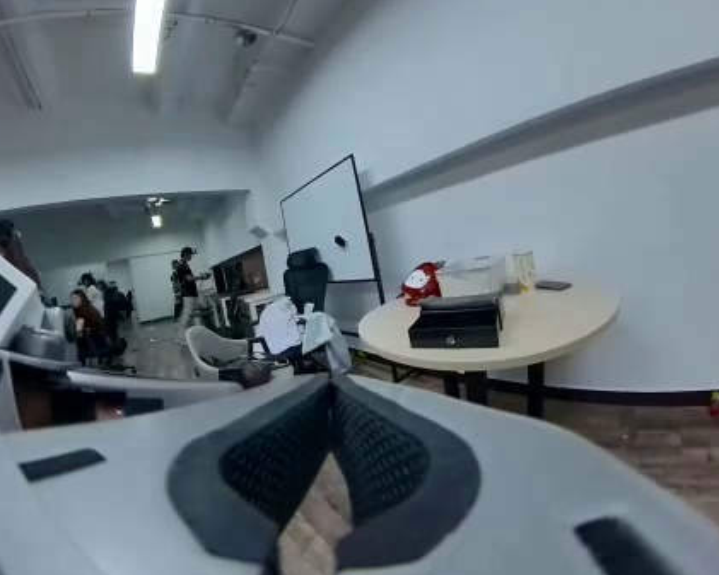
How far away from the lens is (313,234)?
7.046 feet

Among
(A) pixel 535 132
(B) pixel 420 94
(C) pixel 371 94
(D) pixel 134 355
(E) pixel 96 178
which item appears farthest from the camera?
(D) pixel 134 355

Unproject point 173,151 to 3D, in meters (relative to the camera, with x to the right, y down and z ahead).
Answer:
(-2.189, -1.571, 2.301)

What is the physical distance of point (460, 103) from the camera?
111.2 cm

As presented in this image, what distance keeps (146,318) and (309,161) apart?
4980mm

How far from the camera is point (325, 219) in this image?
197.3cm

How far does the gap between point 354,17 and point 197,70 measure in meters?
1.738

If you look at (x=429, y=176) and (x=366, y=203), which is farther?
(x=366, y=203)

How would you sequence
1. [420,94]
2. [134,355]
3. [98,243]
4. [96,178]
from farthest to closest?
[98,243] > [134,355] > [96,178] > [420,94]

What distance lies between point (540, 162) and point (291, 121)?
2284mm

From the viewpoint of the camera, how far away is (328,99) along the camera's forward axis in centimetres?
179.1

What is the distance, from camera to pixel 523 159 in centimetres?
109.7

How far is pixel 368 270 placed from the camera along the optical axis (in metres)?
1.750

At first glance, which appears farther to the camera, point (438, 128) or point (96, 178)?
point (96, 178)

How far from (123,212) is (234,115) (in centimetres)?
377.1

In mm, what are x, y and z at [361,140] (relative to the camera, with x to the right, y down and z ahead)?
(30, -1055, 1676)

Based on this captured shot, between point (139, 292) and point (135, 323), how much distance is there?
2.181 feet

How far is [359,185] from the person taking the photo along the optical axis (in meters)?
1.638

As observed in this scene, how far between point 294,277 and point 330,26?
7.398 ft

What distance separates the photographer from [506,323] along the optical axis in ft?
2.404

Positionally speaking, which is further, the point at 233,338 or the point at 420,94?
the point at 233,338

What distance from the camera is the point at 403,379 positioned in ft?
6.108

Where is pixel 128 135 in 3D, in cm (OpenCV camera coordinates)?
(-261.5, -166.6, 193.0)
